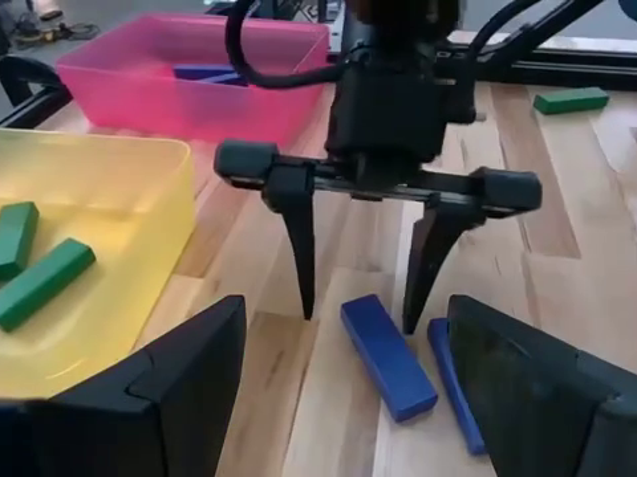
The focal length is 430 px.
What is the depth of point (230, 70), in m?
0.498
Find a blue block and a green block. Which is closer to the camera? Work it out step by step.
Blue block: at (396, 371), depth ≈ 23.5 cm
Green block: at (39, 284), depth ≈ 28.6 cm
Comparison: 23.5 < 28.6
Closer to the camera: blue block
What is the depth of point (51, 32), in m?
3.179
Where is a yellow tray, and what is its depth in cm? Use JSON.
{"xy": [104, 183], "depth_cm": 36.3}
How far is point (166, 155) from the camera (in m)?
0.335
